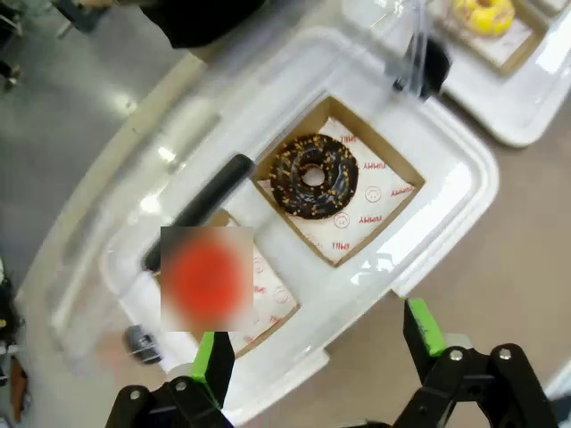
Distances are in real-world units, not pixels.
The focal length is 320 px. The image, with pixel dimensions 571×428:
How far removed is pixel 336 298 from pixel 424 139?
0.677 feet

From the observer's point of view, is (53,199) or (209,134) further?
(53,199)

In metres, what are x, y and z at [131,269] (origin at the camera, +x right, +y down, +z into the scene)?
(-0.186, 0.062, 0.378)

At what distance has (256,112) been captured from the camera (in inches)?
14.80

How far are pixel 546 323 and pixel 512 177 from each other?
0.201m

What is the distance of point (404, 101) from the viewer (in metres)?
0.348

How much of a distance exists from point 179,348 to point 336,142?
0.942 feet

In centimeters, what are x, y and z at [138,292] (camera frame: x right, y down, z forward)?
(-17.3, 8.8, 36.9)

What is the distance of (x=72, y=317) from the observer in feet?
1.275

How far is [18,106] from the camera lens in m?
1.610

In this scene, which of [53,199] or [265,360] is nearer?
[265,360]

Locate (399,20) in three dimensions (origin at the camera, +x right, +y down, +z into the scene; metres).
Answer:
(0.166, -0.276, 0.366)

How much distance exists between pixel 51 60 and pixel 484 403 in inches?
99.96

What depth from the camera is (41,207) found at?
145.3 cm

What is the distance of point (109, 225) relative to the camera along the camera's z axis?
1.272 feet

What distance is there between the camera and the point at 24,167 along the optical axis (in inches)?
59.49

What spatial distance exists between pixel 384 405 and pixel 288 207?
25.5cm

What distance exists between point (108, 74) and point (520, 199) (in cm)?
192.2

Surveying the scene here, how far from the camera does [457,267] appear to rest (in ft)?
1.095

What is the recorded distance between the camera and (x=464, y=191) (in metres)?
0.338
